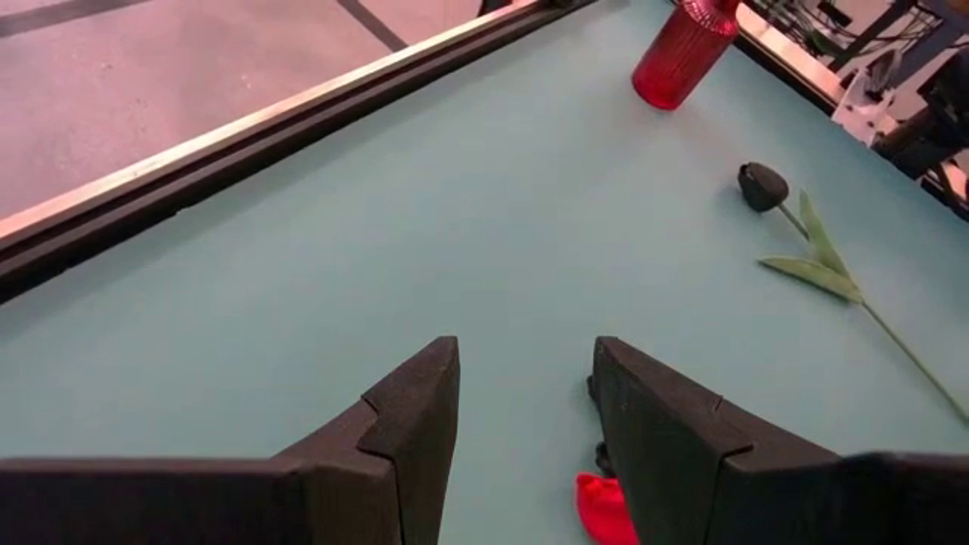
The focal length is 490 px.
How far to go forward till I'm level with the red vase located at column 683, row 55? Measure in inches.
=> 15.3
